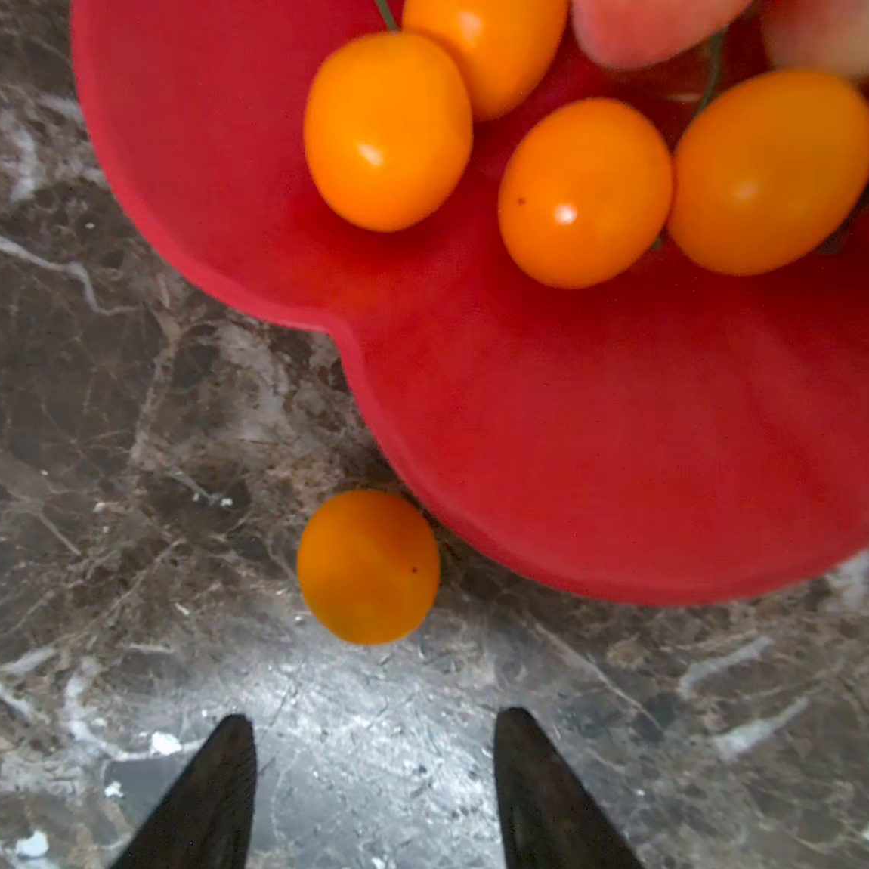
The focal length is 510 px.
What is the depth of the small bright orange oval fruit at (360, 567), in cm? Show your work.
Actual size ~ 3.1 cm
Edge pixels: (297, 567), (438, 567)
Size in the image = 438 - 297 = 141 px
Depth = focal length * actual size / size in the image = 510 * 3.1 / 141 = 11.2 cm
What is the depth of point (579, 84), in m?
0.119
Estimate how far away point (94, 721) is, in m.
0.154
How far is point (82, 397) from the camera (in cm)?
15.0
